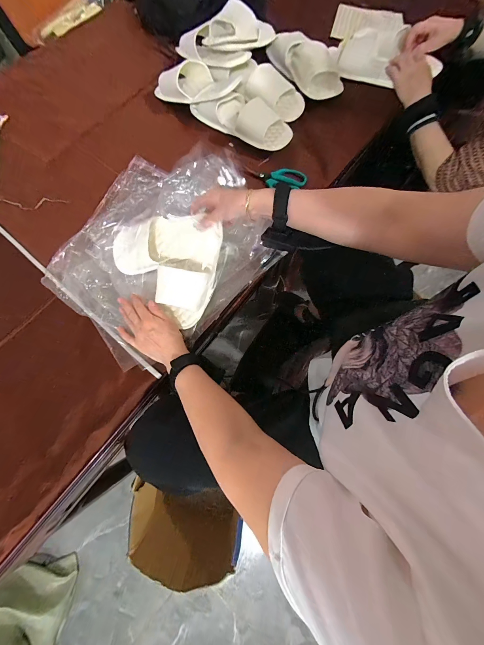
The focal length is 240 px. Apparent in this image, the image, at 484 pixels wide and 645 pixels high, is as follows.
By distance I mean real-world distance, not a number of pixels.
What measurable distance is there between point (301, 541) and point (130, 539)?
81.3 cm

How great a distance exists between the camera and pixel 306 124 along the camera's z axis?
0.610 m

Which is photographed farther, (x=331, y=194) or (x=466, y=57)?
(x=466, y=57)

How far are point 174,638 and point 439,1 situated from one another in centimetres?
256.0

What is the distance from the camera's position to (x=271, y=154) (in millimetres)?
569

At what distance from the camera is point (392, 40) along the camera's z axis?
63.8 cm

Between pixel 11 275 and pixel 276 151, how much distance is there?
679 millimetres

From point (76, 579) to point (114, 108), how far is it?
1658 millimetres

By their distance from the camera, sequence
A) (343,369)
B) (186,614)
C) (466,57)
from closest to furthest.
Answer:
(343,369) → (466,57) → (186,614)

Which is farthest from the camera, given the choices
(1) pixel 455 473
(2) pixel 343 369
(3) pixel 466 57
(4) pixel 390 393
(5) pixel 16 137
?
(3) pixel 466 57

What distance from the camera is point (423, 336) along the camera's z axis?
25.3 cm

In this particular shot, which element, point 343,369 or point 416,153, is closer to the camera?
point 343,369

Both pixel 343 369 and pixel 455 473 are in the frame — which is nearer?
pixel 455 473

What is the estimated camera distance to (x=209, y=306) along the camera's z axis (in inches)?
19.31

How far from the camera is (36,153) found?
0.622 m

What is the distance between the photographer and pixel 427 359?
251 mm

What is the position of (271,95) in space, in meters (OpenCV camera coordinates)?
(0.076, -0.578, 0.604)

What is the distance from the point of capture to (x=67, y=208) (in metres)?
0.583

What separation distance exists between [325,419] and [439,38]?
1037 millimetres

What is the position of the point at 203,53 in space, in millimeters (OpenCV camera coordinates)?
(-102, -705, 623)

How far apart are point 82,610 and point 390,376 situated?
148.5 cm

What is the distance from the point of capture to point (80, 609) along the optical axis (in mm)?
931

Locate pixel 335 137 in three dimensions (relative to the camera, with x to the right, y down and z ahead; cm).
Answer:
(25.2, -49.9, 64.2)
